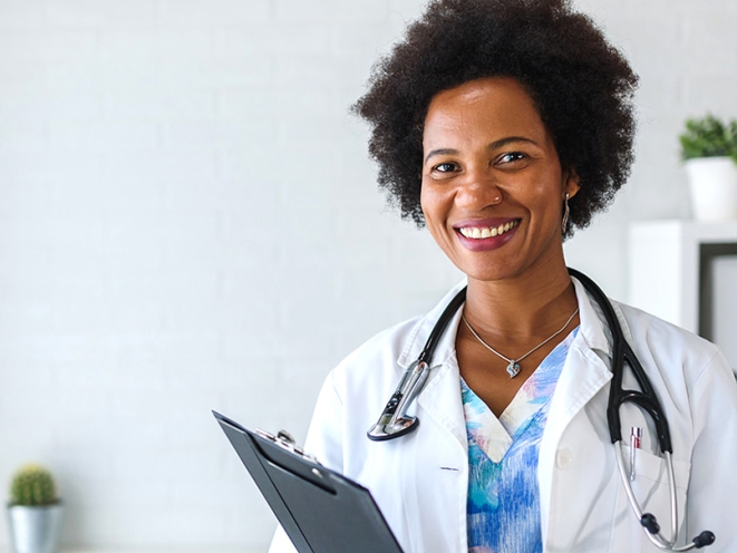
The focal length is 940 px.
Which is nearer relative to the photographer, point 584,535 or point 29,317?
point 584,535

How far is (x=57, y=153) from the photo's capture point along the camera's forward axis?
8.57ft

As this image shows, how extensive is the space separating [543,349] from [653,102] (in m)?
1.36

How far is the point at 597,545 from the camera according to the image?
46.3 inches

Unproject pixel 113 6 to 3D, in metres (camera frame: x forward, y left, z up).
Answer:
(2.58, 0.70, 0.74)

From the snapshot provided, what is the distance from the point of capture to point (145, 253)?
2593 millimetres

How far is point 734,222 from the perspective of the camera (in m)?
2.17

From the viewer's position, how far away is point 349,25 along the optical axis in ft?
8.32

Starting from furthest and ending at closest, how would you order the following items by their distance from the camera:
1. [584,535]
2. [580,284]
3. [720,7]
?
1. [720,7]
2. [580,284]
3. [584,535]

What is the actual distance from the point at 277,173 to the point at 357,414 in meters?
1.31

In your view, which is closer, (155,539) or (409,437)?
(409,437)

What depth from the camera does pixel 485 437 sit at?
1250 mm

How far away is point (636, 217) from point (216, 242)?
1134mm

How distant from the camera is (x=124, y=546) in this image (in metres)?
2.63

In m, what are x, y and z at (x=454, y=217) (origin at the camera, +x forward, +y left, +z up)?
(1.29, -0.12, 0.08)

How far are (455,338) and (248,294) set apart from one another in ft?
4.17

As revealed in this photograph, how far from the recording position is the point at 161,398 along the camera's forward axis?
2.60 m

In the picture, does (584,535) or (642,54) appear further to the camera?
(642,54)

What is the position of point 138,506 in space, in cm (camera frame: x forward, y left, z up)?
(262, 64, -64)

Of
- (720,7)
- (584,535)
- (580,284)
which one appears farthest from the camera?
(720,7)

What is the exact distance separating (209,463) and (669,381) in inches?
64.5

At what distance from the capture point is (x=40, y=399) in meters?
2.63

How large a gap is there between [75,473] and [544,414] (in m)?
1.76
